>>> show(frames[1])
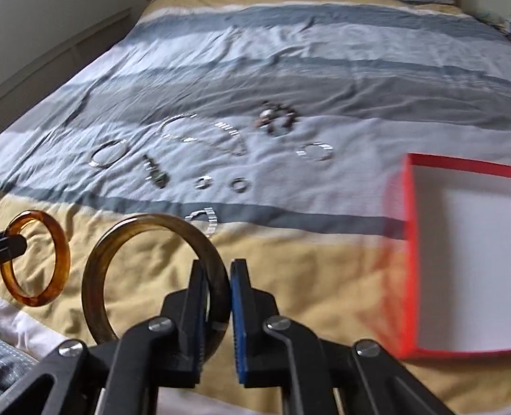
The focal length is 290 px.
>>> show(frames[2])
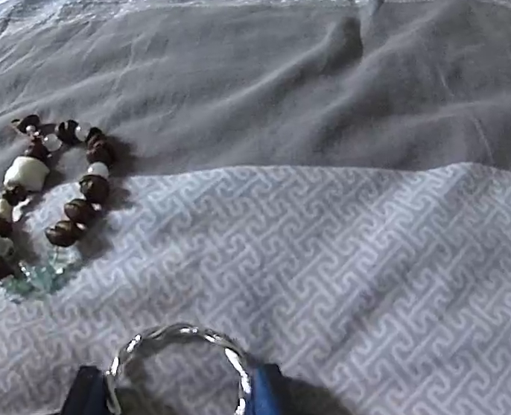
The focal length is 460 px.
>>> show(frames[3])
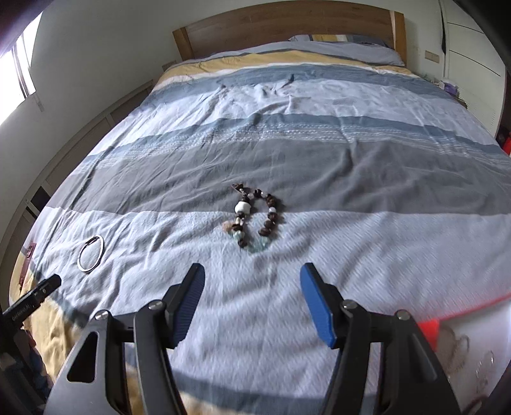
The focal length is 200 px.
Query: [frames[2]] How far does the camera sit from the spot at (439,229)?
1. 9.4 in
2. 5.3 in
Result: 2
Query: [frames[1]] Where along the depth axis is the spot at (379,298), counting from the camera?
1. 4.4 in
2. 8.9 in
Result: 2
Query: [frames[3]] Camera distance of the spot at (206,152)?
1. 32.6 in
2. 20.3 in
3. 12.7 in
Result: 3
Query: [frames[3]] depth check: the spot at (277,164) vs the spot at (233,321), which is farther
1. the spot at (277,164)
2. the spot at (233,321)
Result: 1
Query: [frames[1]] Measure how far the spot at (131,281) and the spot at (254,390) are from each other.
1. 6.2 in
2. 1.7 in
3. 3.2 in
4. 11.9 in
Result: 1
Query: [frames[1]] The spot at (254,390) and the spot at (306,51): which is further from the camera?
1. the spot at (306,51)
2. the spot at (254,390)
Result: 1
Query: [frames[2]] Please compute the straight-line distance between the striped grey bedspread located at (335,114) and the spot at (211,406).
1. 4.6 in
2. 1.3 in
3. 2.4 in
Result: 1
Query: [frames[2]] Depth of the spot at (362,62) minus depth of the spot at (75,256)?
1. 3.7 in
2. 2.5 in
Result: 2
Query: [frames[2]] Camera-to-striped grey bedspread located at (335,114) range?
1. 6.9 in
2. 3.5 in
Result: 1
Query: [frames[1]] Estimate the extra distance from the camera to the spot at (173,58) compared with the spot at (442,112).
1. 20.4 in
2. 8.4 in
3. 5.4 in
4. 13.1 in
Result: 4
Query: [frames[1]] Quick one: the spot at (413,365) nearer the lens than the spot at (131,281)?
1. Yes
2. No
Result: 1
